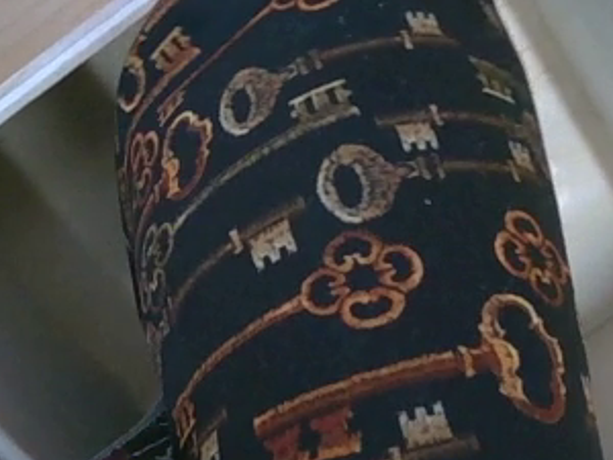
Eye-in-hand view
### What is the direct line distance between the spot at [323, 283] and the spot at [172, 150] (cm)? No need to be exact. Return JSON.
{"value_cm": 3}

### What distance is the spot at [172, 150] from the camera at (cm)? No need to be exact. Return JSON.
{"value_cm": 11}

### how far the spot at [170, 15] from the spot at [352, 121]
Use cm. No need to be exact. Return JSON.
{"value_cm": 3}

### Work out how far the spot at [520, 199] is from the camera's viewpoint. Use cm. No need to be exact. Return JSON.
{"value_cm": 10}

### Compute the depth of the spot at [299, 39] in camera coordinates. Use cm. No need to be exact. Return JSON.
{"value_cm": 10}

